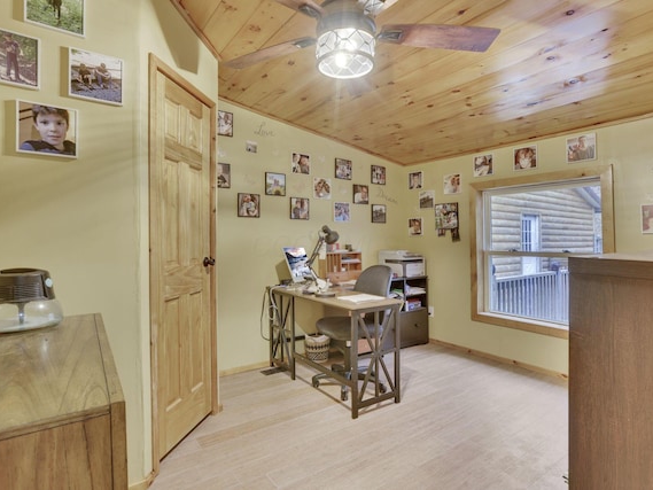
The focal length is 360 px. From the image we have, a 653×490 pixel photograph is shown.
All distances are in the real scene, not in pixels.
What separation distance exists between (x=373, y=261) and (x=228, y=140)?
2.12 meters

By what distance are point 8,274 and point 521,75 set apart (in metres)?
2.78

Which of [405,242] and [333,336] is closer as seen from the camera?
[333,336]

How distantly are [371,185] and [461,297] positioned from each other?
5.36 feet

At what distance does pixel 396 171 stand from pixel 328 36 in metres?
3.09

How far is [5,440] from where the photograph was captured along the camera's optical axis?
537 mm

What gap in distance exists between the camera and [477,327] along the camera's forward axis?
3749 millimetres

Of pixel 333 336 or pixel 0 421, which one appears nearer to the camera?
pixel 0 421

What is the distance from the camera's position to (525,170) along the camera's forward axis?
11.0ft

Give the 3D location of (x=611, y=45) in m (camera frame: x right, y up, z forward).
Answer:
(1.52, 1.07, 1.92)

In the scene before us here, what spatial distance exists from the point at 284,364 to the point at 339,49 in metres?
2.73

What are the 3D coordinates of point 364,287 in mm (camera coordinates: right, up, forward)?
(337, -378, 3185)

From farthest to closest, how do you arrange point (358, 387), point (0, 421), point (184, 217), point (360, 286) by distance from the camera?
point (360, 286), point (358, 387), point (184, 217), point (0, 421)

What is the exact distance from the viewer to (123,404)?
0.61m

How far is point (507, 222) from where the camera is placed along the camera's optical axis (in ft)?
12.1

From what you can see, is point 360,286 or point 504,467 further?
point 360,286

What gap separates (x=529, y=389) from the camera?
9.49 ft

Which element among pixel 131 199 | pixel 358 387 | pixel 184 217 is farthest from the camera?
pixel 358 387

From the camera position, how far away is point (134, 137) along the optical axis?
68.5 inches

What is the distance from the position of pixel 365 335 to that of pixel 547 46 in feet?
6.84

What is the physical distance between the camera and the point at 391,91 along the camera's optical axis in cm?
267

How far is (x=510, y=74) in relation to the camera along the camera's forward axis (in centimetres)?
227

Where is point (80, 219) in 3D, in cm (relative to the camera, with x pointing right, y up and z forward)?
(-113, 12, 163)
